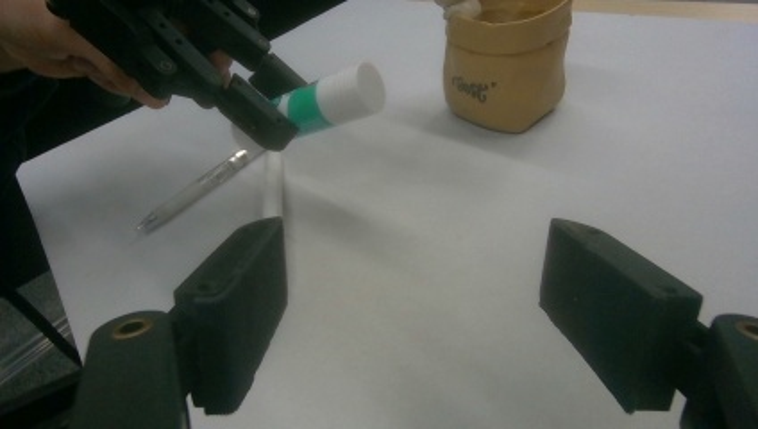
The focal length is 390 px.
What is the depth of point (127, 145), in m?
0.389
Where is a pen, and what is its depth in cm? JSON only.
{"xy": [217, 176], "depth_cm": 30.5}
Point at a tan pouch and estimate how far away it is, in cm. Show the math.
Pixel: (503, 75)
Endpoints: (444, 66), (562, 66)
Apparent size = 562 − 444 = 118 px
Real size ≈ 7.7 cm
Distance from the camera = focal length × real size ÷ apparent size = 390 × 7.7 ÷ 118 = 25.4 cm
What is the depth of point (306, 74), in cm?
42.7
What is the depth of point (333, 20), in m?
0.545
